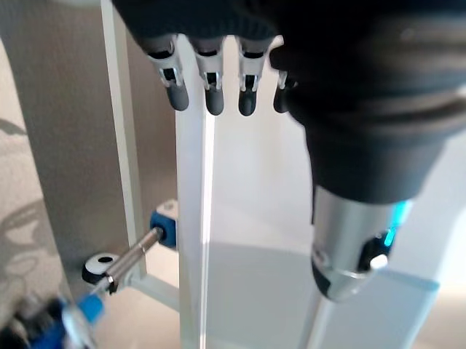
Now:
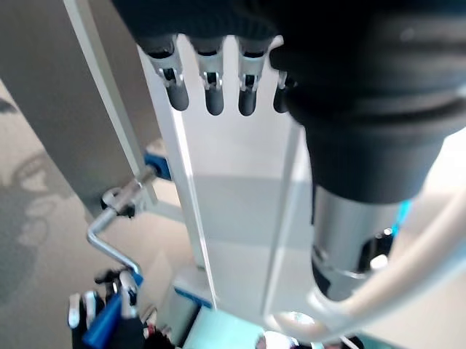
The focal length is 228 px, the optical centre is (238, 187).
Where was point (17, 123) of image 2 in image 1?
[24, 167]
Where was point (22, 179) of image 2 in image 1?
[9, 229]
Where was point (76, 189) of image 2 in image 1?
[60, 249]
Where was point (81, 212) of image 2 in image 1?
[58, 277]
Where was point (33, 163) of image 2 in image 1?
[26, 212]
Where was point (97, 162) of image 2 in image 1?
[93, 222]
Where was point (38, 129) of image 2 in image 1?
[46, 179]
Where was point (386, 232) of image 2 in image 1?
on the gripper
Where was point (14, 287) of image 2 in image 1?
out of view
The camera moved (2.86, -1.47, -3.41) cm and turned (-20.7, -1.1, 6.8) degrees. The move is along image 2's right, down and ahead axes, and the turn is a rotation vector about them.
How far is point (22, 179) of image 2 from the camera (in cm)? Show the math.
Same point in image 1: (9, 229)
Lens distortion: small
Corrected for the turn = (9, 229) rotated by (20.7, 1.1, -6.8) degrees = (24, 172)
Parallax in y = 172 − 179 = -7 px, too small to triangulate
Depth by eye ≈ 49.8 cm
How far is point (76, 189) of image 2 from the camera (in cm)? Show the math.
Same point in image 1: (60, 249)
Lens distortion: small
Corrected for the turn = (60, 249) rotated by (20.7, 1.1, -6.8) degrees = (78, 184)
Parallax in y = 184 − 189 = -5 px, too small to triangulate
Depth by eye ≈ 59.8 cm
